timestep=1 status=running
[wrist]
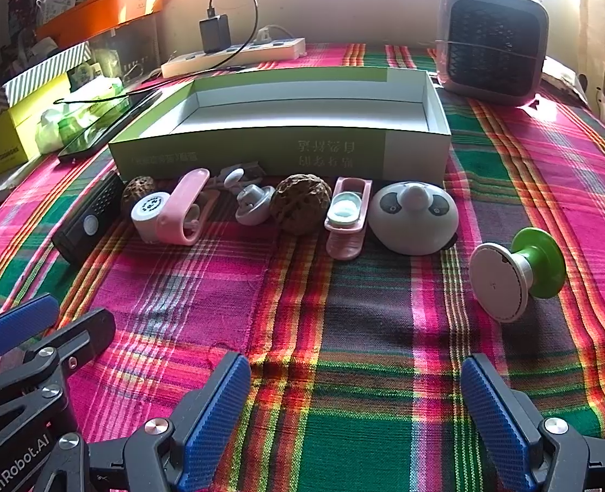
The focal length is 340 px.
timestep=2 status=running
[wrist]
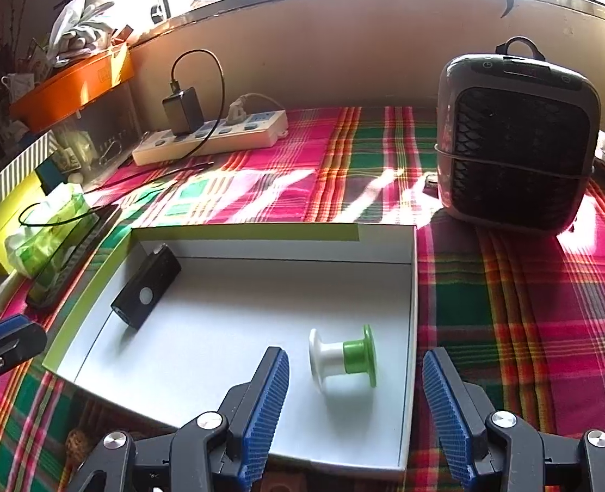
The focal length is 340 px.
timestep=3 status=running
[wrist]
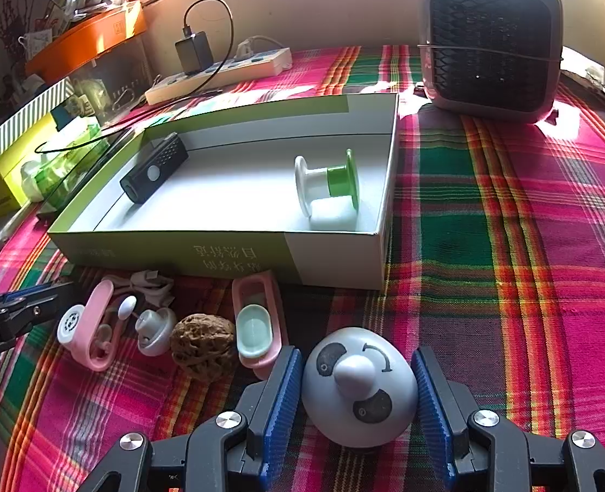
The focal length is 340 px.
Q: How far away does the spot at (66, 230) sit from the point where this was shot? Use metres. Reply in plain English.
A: I'd estimate 0.216 m.
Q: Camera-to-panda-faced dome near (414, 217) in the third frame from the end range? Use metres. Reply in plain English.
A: Estimated at 0.150 m.
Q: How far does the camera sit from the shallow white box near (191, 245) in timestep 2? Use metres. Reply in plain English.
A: It's about 0.265 m away.
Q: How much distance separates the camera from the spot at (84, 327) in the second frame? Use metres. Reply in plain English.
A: Roughly 0.217 m.
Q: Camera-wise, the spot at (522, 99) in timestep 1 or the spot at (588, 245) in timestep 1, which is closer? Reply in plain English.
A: The spot at (588, 245) in timestep 1 is the nearer one.
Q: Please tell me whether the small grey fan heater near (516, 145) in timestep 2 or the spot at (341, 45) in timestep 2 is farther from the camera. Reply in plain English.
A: The spot at (341, 45) in timestep 2, by depth.
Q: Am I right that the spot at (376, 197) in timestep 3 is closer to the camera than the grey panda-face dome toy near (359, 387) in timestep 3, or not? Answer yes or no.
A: No.
